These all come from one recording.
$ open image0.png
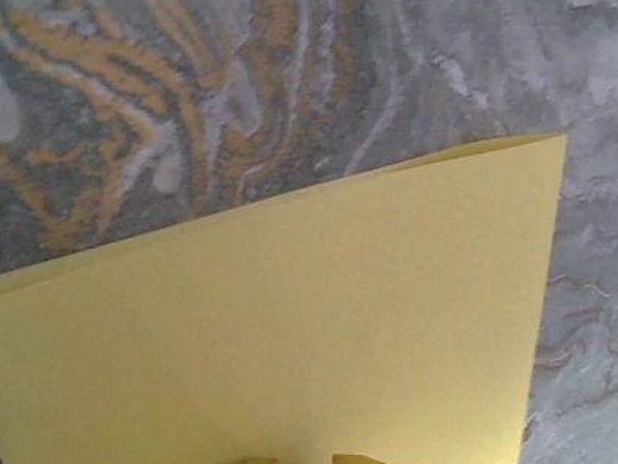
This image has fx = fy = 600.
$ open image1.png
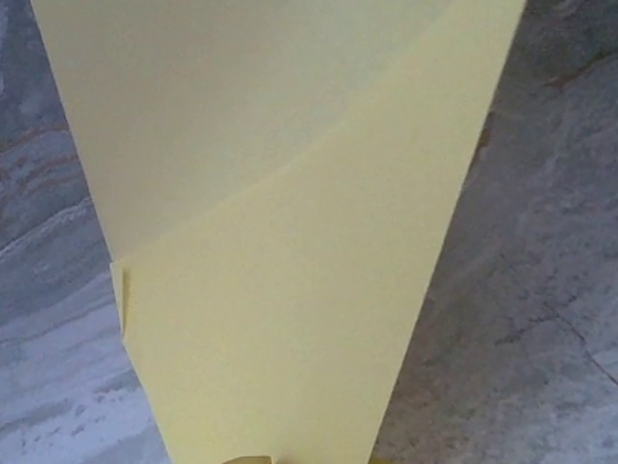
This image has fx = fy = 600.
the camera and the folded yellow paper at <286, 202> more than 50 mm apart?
Yes
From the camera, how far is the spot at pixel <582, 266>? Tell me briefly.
Maybe 104 mm.
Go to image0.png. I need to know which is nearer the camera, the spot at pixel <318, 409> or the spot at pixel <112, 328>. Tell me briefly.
The spot at pixel <112, 328>.
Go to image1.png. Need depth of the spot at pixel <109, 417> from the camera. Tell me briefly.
About 119 mm.
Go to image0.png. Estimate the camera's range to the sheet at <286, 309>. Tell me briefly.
82 mm or so.
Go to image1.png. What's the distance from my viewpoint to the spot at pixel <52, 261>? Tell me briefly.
Looks like 124 mm.
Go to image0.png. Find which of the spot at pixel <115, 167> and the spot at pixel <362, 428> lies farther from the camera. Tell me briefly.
Looks like the spot at pixel <362, 428>.
